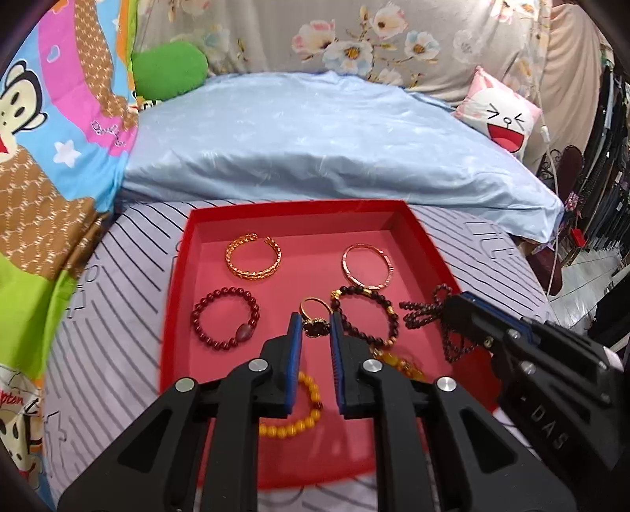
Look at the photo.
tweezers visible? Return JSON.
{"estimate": false}
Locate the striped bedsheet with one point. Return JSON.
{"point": [118, 315]}
